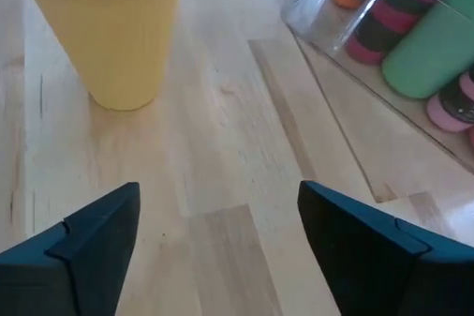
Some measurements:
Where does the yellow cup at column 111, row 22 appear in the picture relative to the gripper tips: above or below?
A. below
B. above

B.

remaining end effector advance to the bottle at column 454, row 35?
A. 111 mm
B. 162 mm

A.

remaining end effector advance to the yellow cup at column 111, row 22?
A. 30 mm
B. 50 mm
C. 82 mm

B.

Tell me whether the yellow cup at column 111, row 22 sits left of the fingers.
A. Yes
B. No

A.

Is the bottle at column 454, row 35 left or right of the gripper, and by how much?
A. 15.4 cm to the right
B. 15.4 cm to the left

A.

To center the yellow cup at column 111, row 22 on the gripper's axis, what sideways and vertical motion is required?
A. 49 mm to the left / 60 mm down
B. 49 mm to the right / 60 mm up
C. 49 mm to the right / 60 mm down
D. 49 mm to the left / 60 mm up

D.

